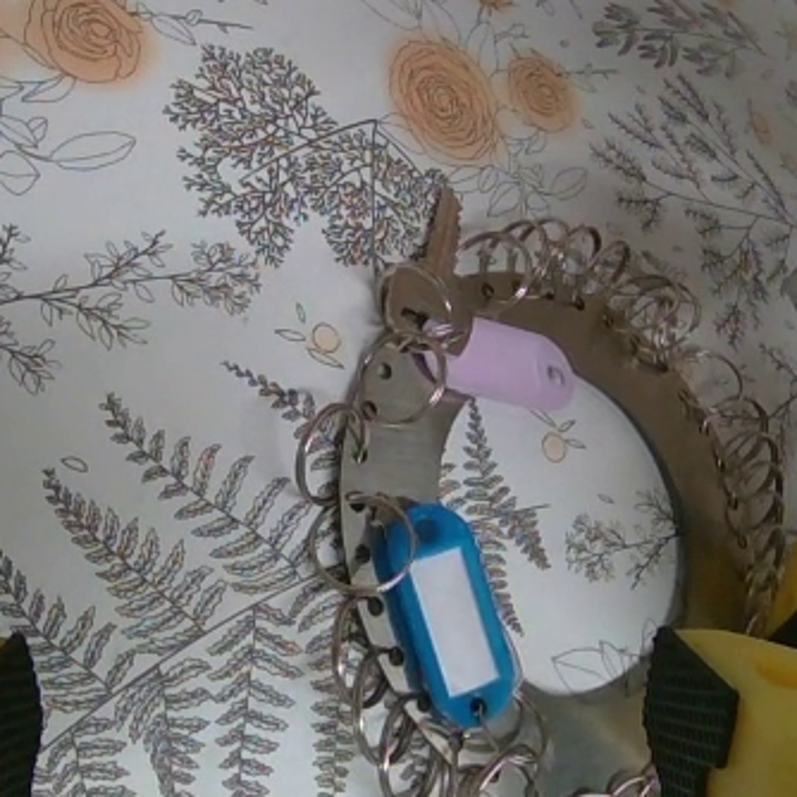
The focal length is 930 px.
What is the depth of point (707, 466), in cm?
27.9
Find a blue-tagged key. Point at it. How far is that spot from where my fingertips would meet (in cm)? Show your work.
Where the fingertips would meet: pixel (343, 675), depth ≈ 9.4 cm
Blue-tagged key: pixel (447, 621), depth ≈ 20.2 cm
Ahead = object depth − fingertip depth = 20.2 − 9.4 = 10.8 cm
Right of the fingertips ≈ 2.5 cm
Down from the fingertips ≈ 2.8 cm
Straight-line distance = √(ahead² + right² + down²) = √(10.8² + 2.5² + 2.8²) = 11.4 cm
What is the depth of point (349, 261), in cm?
23.4
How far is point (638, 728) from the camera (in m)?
0.235
